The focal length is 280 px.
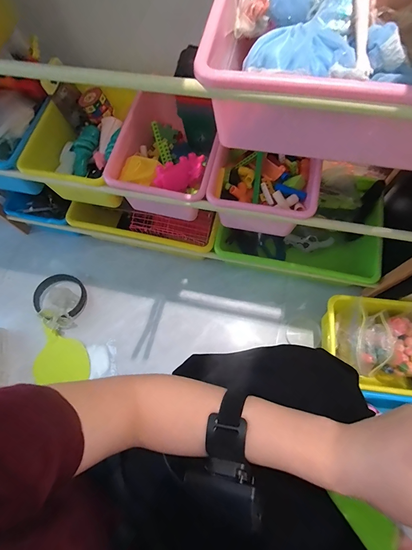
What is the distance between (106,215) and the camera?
816 mm

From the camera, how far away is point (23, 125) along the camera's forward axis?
0.573 meters

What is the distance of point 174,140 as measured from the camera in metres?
0.657

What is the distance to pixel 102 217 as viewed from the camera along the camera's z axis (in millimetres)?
812

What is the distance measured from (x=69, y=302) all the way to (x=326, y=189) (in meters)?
0.735

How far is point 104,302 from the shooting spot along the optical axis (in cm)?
79.2

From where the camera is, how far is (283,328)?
29.22 inches

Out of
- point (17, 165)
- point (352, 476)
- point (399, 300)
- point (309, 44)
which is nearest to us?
point (352, 476)

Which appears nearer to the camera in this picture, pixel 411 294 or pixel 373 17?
pixel 373 17

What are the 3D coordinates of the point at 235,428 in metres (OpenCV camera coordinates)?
(0.026, 0.136, 0.248)

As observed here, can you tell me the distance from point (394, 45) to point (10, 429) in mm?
451

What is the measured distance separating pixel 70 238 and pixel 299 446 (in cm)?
84.1

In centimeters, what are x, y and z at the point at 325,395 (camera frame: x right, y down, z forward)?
(17.0, 17.1, 40.2)

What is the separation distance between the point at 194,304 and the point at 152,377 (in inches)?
18.34

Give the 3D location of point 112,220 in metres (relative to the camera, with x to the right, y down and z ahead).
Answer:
(-0.276, -0.162, 0.837)

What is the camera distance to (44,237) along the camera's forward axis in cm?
88.2

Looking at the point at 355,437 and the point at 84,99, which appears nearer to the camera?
the point at 355,437

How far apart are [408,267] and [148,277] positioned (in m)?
0.623

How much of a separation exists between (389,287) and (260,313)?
0.303 metres

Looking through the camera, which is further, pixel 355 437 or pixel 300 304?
pixel 300 304

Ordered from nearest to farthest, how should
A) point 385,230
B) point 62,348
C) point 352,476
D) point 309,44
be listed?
point 352,476, point 309,44, point 385,230, point 62,348

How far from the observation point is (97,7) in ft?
2.398

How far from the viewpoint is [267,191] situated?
55.0 centimetres
